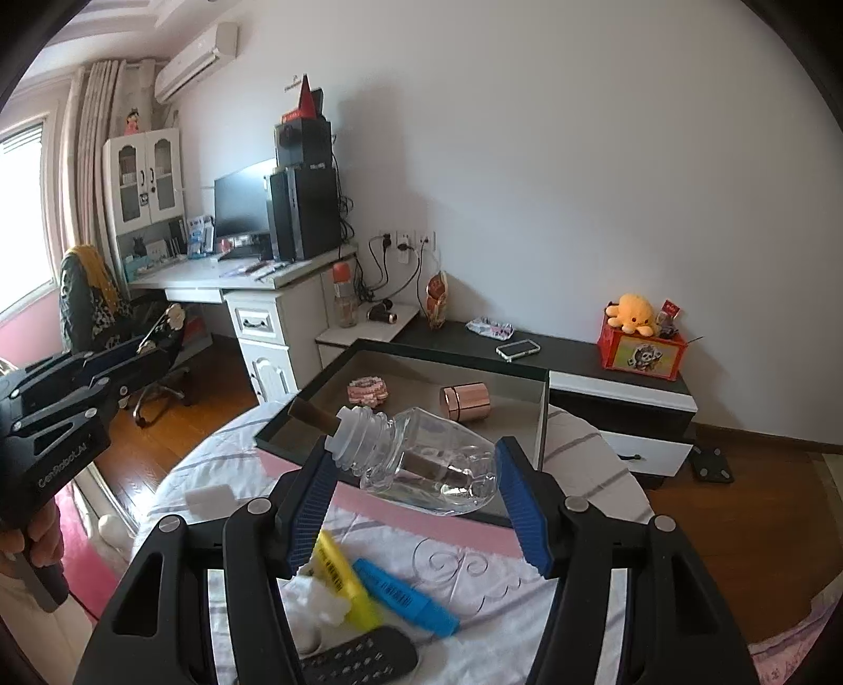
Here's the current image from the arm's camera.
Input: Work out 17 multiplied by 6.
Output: It is 102.
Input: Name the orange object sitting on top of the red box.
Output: It is an orange plush toy that looks like an octopus.
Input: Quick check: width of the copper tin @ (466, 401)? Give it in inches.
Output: roughly 2.3in
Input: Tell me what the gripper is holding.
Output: The gripper is holding a clear, empty-looking bottle between its blue pads.
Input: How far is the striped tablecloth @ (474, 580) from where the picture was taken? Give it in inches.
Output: roughly 8.6in
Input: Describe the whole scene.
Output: A room with pale walls and a wooden floor has a round table covered by a white patterned cloth, with an open box, markers and a remote on it. Behind it are a white desk with a computer and a low cabinet with a phone and an orange plush toy. A gripper is in the foreground, and another black device is held by a hand at the left.
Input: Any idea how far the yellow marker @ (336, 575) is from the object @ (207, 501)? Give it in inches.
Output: roughly 5.4in
